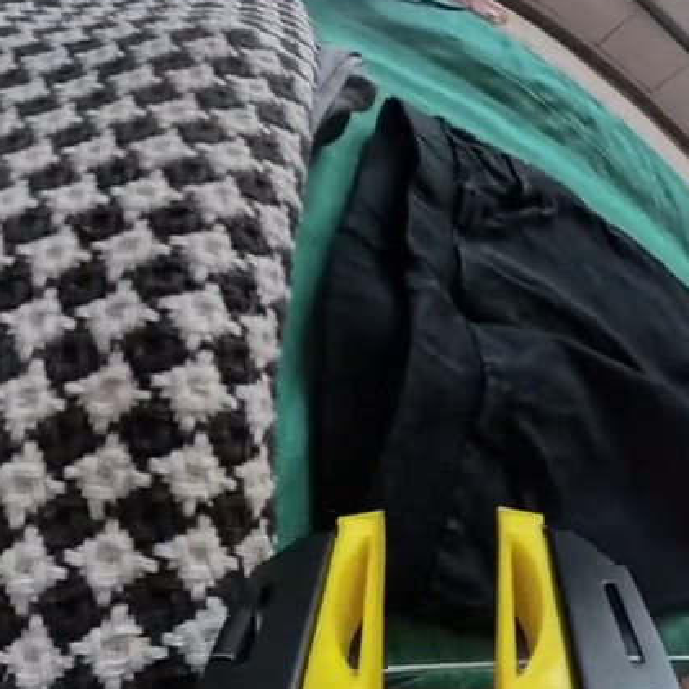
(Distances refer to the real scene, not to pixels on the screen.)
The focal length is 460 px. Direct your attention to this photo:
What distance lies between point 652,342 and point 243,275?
0.47 metres

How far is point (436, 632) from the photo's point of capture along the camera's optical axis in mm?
259

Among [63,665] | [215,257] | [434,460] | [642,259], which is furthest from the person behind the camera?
[642,259]

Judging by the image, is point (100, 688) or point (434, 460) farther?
point (434, 460)

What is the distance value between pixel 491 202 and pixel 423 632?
0.41 m

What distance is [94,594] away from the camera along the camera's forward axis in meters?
0.14

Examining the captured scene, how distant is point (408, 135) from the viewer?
0.44 m

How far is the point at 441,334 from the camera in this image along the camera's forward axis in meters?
0.34

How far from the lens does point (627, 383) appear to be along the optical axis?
1.352 feet

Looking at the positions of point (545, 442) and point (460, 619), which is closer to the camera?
point (460, 619)

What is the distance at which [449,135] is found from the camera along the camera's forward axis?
0.49m

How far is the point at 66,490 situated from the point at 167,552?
0.05 meters

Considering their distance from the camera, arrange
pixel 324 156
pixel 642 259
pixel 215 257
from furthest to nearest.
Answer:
pixel 642 259, pixel 324 156, pixel 215 257

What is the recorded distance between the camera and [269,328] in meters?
0.23

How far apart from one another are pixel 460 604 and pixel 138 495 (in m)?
0.22

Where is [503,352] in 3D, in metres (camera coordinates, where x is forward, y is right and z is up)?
(0.370, 0.128, -0.002)

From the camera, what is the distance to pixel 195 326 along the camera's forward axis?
20.0cm

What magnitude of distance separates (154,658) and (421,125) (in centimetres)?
48.4

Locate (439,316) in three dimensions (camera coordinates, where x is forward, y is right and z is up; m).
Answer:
(0.351, 0.070, 0.022)

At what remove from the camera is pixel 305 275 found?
0.33m

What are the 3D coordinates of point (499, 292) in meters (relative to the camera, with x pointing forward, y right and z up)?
(0.405, 0.134, 0.051)

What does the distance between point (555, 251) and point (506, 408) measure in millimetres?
218
